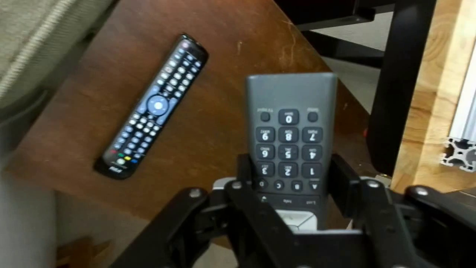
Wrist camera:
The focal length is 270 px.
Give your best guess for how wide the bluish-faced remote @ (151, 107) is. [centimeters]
4.3 cm.

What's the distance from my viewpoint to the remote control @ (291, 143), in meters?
0.154 m.

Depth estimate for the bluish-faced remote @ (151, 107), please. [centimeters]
35.5 cm.

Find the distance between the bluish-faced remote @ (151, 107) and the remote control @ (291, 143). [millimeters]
251 mm.

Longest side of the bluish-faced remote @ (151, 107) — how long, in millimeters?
213 mm.

